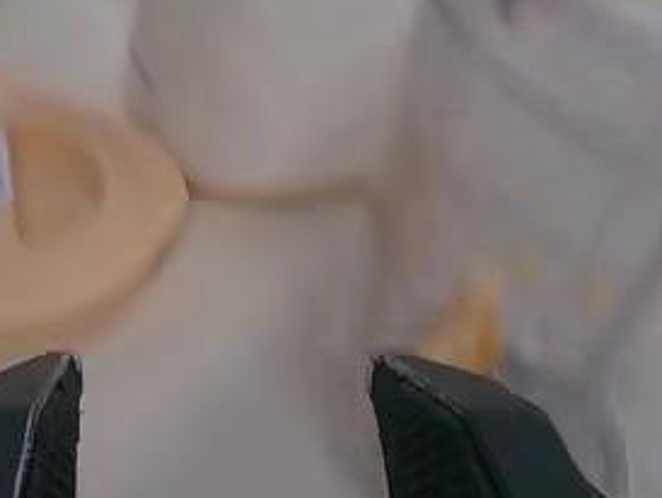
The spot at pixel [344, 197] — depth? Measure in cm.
It's 38.5 cm away.

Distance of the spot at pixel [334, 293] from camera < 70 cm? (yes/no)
yes

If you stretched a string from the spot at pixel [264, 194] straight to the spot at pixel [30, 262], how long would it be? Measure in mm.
Roughly 97 mm.

